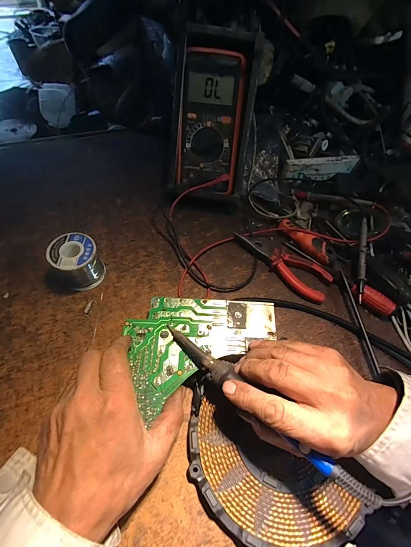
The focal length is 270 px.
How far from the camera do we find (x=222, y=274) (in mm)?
372

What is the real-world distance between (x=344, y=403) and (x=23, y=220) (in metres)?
0.441

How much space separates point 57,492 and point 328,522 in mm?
224

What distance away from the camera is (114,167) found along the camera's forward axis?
0.459 m

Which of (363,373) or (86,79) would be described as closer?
(363,373)

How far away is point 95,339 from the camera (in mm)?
311

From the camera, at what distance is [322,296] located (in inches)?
13.87

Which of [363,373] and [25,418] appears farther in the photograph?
[363,373]

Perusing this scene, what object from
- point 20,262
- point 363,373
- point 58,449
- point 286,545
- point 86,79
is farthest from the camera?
point 86,79

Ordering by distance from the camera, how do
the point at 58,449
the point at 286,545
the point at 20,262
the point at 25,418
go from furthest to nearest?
the point at 20,262
the point at 25,418
the point at 286,545
the point at 58,449

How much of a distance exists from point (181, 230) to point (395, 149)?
466 millimetres

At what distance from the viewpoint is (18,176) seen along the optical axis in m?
0.433

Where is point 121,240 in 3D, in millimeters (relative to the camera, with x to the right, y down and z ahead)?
(-119, -46, 389)

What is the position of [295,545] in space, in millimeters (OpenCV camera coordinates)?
(76, 231, 221)

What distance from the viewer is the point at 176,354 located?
279 millimetres

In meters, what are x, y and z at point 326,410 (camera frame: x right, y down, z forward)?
(0.090, 0.102, 0.196)

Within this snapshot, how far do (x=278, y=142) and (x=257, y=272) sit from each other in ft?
0.811

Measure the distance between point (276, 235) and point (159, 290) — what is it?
19.5 centimetres

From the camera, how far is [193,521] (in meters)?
0.234

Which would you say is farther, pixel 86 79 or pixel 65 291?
pixel 86 79

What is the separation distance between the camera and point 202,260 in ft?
1.249

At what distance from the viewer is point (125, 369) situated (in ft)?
0.749

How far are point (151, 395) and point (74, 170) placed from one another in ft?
1.244
